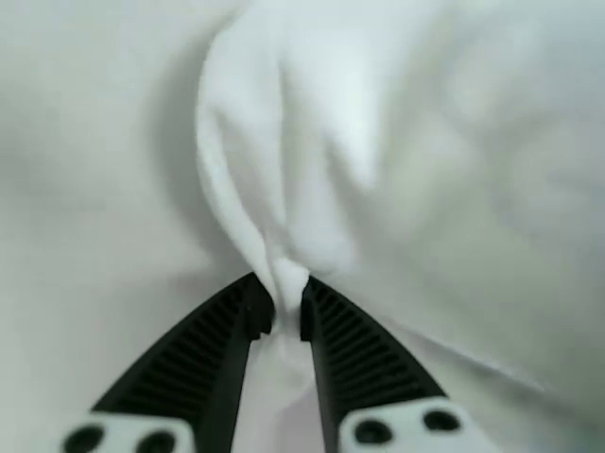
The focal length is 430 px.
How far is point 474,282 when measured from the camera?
0.483ft

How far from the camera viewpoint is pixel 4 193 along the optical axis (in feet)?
0.404

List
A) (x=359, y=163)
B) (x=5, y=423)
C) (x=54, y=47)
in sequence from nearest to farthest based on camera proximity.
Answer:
1. (x=54, y=47)
2. (x=359, y=163)
3. (x=5, y=423)

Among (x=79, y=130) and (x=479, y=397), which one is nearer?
(x=79, y=130)

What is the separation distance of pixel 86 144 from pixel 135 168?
0.047 ft

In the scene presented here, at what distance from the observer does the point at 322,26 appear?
0.406 ft

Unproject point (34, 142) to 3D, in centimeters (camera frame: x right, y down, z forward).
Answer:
(-7.4, -2.3, 11.8)

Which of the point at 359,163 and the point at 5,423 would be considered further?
the point at 5,423

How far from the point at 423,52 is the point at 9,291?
0.148 m

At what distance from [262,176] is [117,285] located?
5.8cm

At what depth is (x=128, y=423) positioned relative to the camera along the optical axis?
8.2cm

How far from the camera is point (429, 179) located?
13.7cm

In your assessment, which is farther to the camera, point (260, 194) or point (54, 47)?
point (260, 194)

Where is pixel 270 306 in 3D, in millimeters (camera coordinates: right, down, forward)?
(-11, 27, 144)

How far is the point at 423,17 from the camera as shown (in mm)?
124

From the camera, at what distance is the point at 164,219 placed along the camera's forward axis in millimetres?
128

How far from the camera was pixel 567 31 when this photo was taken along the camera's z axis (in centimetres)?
12.4

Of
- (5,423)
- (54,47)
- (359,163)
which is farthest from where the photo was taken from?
(5,423)

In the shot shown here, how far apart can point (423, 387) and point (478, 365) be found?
8.0 centimetres

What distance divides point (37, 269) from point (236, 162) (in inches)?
2.80

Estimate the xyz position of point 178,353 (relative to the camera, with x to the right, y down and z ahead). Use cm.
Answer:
(-3.0, 3.1, 10.2)

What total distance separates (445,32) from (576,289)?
9.5 cm

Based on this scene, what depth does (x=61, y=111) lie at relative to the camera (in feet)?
0.379
